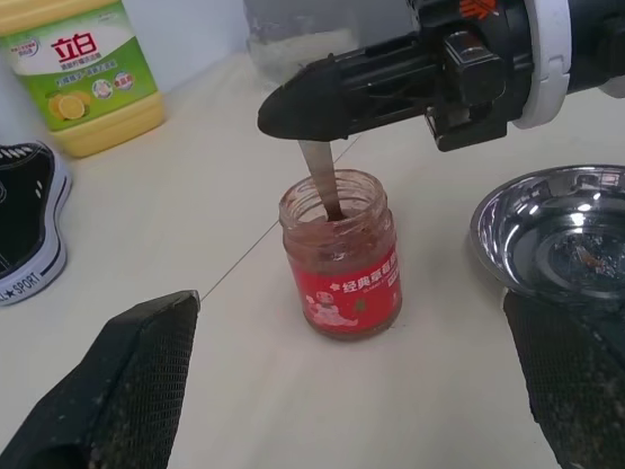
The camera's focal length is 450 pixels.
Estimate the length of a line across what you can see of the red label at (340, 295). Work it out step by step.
True span ~ 5.2 cm
Edges: (302, 302), (400, 285)
Span in the image = sqrt((400 - 302)**2 + (302 - 285)**2) = 99 px
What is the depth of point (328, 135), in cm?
18.2
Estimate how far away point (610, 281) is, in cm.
23.8
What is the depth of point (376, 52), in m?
0.169
